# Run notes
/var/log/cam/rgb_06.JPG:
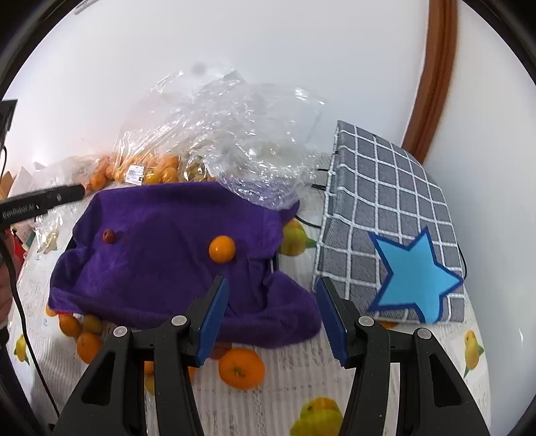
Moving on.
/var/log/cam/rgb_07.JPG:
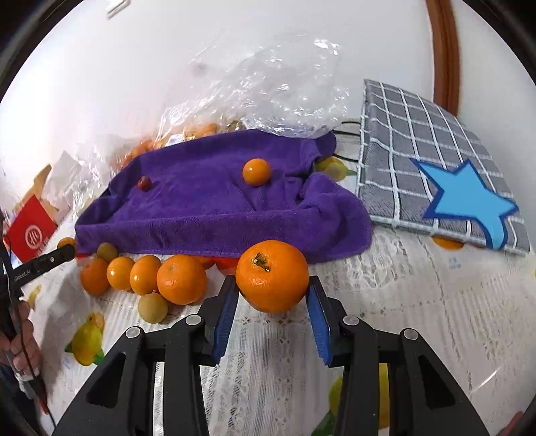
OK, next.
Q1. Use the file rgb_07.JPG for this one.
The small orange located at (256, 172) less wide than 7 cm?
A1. yes

